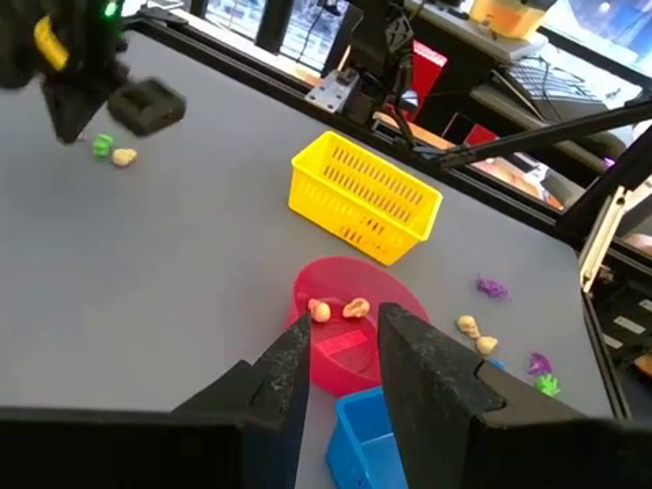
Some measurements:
* **pink bowl (x, y):** [347, 333]
